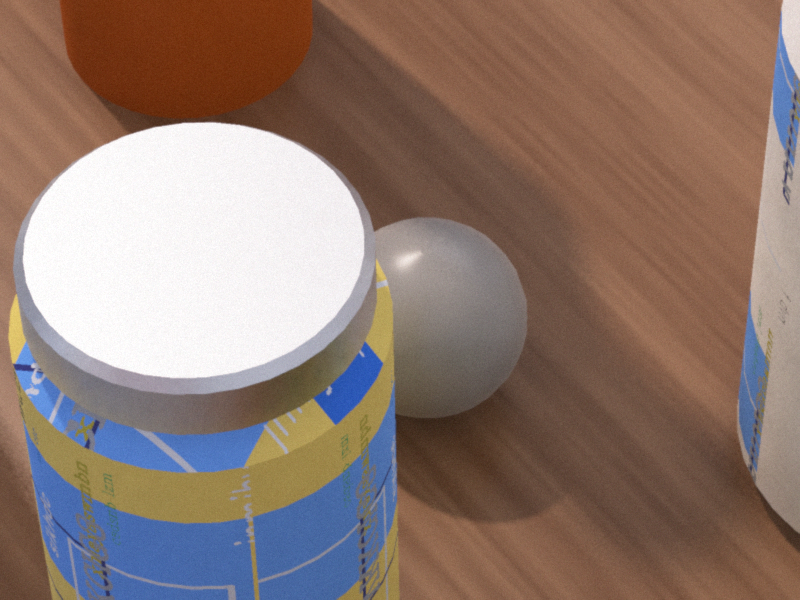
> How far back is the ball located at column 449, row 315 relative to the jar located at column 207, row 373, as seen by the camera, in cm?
11.7 centimetres
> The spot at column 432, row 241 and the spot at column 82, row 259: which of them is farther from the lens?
the spot at column 432, row 241
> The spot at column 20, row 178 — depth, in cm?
71.8 centimetres
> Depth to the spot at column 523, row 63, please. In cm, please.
74.0 centimetres
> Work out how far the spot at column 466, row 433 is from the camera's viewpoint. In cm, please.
66.8 centimetres
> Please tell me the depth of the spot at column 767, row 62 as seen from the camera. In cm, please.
73.9 centimetres
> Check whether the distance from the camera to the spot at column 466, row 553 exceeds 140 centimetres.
no
